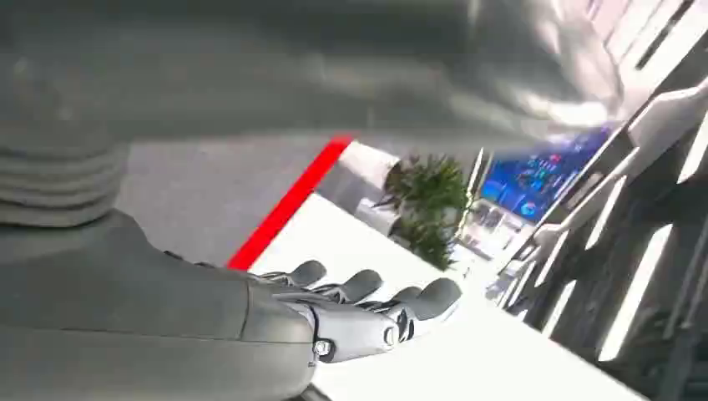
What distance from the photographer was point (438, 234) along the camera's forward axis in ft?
9.27

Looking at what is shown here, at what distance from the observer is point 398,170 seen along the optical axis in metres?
2.69
